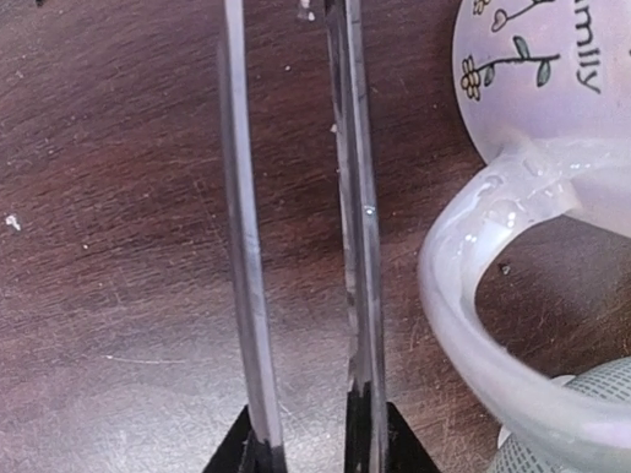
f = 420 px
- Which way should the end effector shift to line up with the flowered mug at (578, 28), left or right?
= right
